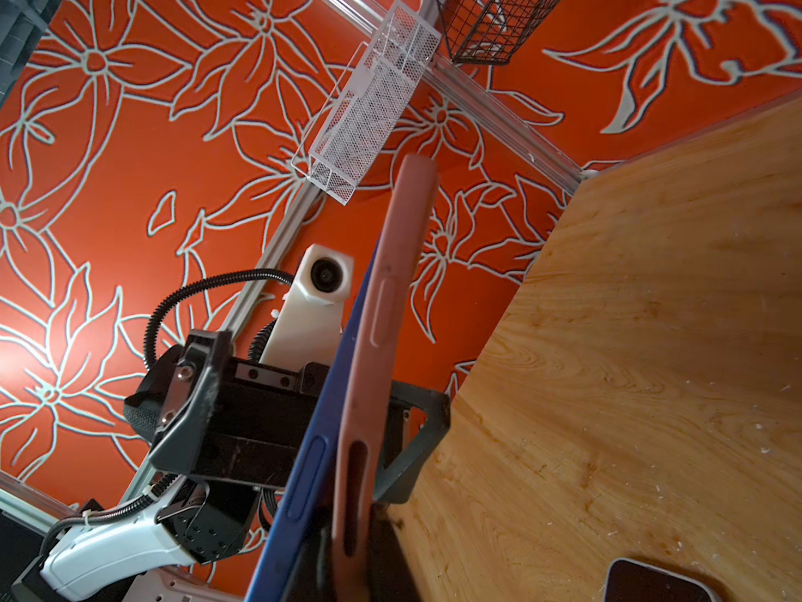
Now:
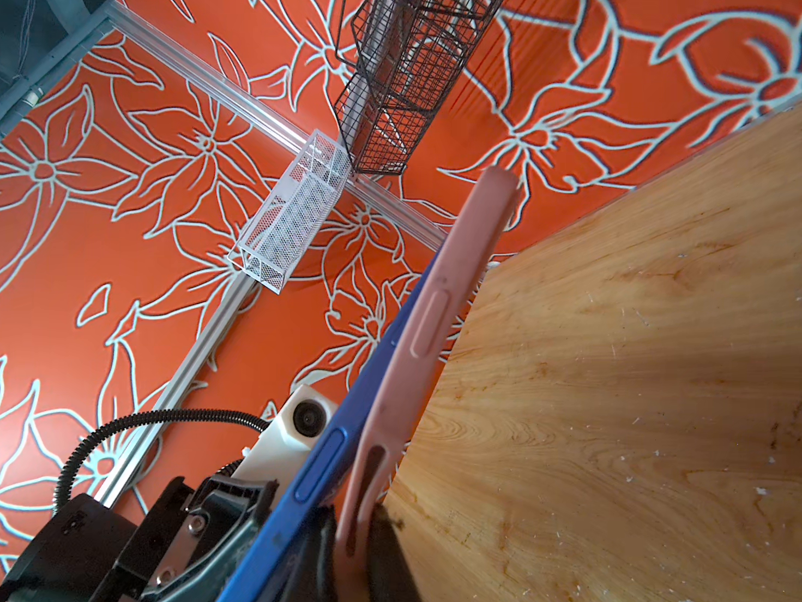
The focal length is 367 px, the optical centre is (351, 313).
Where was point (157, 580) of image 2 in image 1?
moved
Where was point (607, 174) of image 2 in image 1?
[792, 58]
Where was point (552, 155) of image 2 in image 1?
[715, 31]
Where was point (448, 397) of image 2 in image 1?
[523, 323]
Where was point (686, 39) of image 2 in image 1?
out of view
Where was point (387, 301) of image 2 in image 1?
[460, 214]
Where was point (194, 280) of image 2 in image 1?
[257, 188]
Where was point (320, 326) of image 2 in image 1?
hidden
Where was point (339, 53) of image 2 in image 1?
out of view
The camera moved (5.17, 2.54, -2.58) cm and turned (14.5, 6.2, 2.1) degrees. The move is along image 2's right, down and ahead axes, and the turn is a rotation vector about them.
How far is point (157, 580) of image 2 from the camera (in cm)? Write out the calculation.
Match in image 1: it moved, so can't triangulate
Depth by eye ≈ 15.0 cm
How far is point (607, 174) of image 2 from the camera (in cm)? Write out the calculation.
Match in image 1: (792, 58)
Lens distortion: small, but non-square pixels can throw off triangulation
Depth by eye ≈ 50.9 cm
